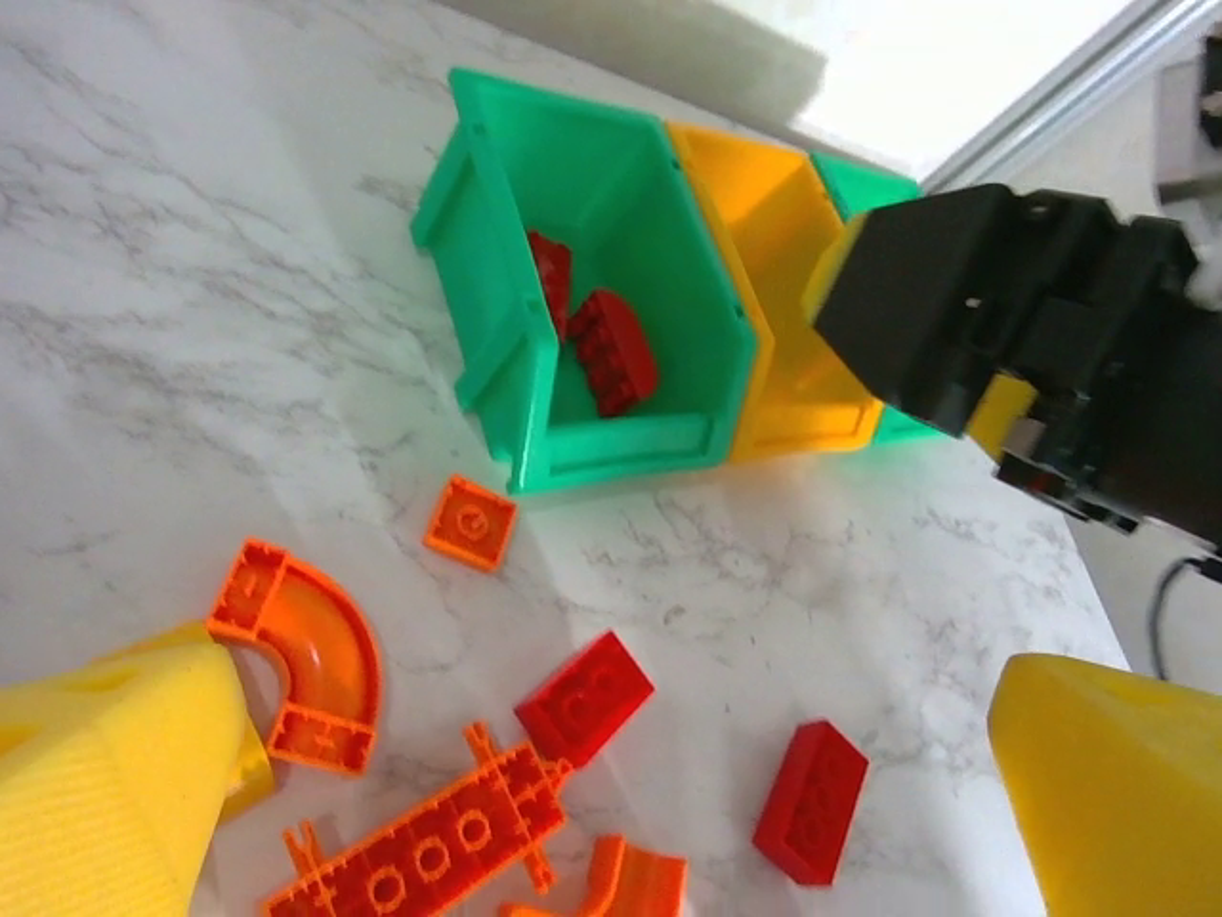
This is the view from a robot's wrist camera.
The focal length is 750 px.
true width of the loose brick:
38 mm
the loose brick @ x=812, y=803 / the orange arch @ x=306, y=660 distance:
220 mm
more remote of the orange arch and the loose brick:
the loose brick
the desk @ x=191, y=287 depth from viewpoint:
300 mm
